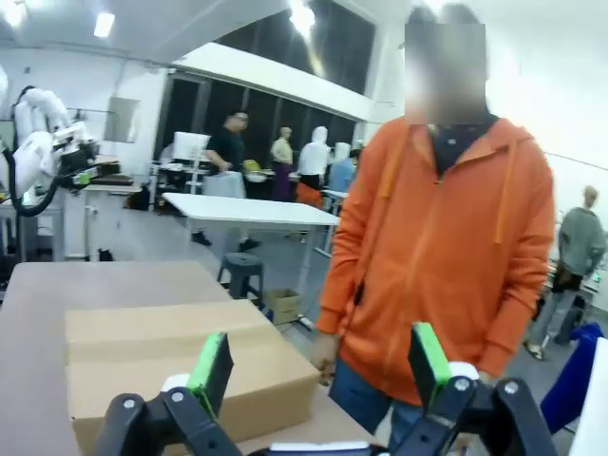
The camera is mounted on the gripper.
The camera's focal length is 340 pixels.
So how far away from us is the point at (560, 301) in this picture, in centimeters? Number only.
246.3
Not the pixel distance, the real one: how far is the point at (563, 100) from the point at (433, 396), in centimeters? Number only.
450.6
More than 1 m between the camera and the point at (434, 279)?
nope
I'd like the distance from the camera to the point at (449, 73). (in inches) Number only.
16.4
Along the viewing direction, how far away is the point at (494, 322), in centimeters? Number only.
51.7
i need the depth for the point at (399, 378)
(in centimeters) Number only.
59.1
